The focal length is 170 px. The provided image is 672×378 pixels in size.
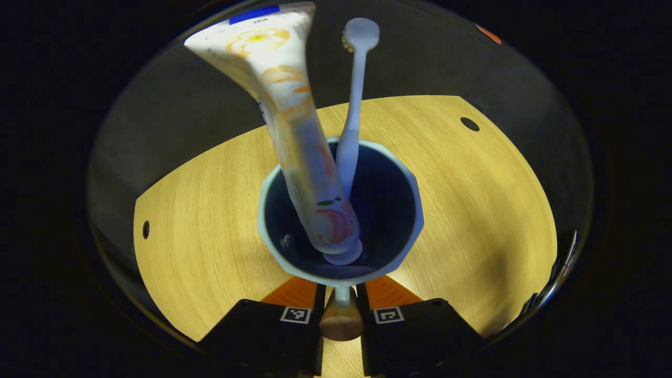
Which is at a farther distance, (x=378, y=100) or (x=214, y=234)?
(x=378, y=100)

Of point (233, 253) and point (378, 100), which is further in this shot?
point (378, 100)

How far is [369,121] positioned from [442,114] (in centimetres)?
21.2

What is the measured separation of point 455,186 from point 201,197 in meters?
0.48

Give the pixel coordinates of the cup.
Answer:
(385, 217)

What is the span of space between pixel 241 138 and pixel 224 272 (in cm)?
32.3

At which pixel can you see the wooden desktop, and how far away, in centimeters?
[210, 210], 25.4 centimeters

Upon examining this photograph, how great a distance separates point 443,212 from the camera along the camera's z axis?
21.5 centimetres

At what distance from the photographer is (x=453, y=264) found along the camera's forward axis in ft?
0.58

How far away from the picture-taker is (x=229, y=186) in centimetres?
27.5

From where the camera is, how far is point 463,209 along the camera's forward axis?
210 mm

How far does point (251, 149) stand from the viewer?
1.027 ft

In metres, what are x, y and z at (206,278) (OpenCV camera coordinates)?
(-0.226, 0.172, 0.193)

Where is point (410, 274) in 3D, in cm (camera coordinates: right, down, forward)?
(10.2, 12.5, 18.3)

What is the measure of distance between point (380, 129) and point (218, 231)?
36.8 centimetres

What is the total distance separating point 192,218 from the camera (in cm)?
24.8

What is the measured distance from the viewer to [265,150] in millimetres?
309

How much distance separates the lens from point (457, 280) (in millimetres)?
163
